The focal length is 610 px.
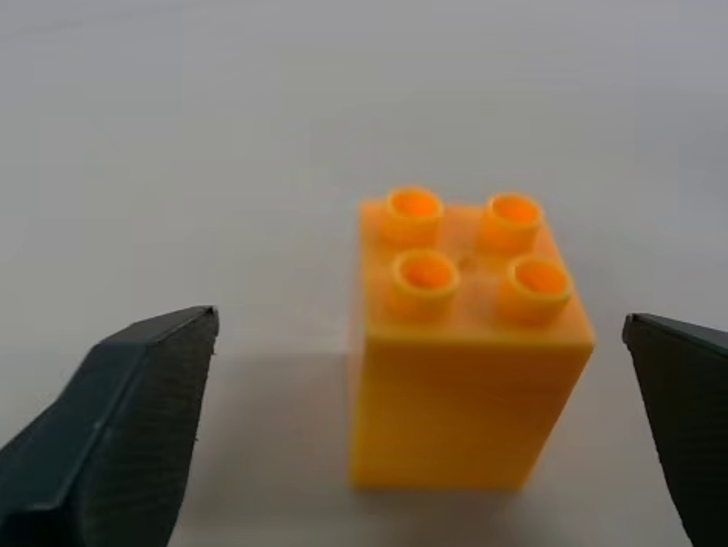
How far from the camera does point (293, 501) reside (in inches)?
3.98

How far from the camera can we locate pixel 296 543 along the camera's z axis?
0.314ft

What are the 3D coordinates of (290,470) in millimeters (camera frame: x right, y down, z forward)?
(-13, 34, 105)

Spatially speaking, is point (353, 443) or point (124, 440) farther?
point (353, 443)

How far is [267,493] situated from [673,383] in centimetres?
6.6

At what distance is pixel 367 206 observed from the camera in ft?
0.349

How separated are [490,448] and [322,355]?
0.038 metres

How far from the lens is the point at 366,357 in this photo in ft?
0.288

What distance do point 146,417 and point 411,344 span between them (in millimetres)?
36

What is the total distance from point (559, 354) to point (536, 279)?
1.2 centimetres

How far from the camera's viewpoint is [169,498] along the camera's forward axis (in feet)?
0.252

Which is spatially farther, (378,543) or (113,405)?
(378,543)

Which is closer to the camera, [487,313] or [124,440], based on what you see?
[124,440]

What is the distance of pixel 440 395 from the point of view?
0.092 m

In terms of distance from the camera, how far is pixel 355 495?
0.342 feet

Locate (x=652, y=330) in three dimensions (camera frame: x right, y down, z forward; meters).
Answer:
(0.043, 0.009, 0.090)

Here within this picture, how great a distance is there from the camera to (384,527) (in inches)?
3.94

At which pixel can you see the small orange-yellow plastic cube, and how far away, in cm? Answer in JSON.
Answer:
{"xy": [462, 343], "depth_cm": 8.5}
